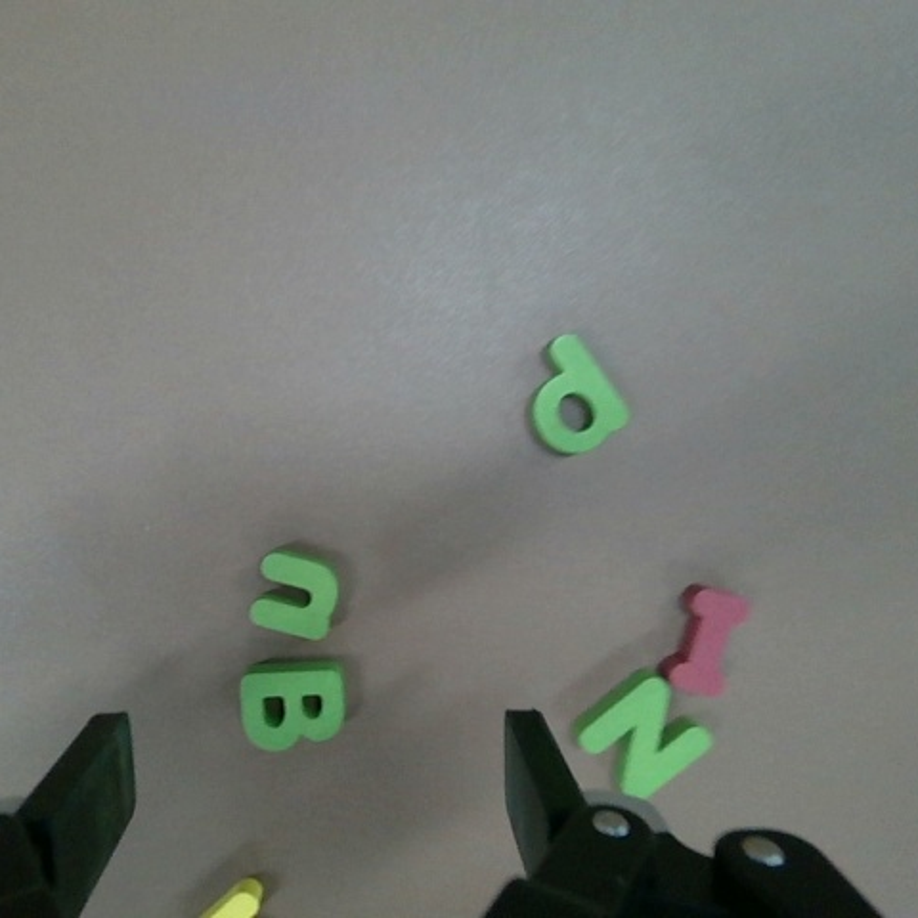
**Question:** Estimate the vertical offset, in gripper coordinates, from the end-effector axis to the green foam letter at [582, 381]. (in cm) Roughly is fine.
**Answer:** 8 up

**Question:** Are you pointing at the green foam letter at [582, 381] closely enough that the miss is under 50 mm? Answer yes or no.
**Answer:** No.

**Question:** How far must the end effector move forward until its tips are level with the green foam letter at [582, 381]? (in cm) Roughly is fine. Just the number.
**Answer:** 6

